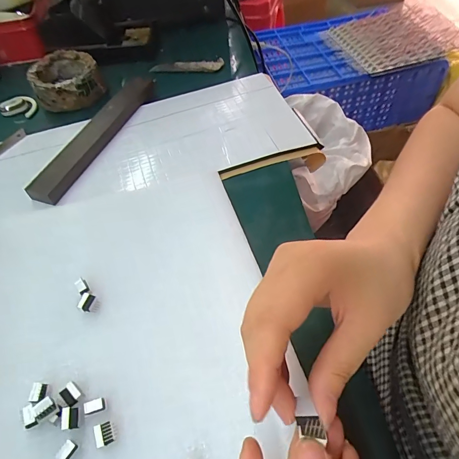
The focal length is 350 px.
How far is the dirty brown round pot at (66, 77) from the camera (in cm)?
46.0
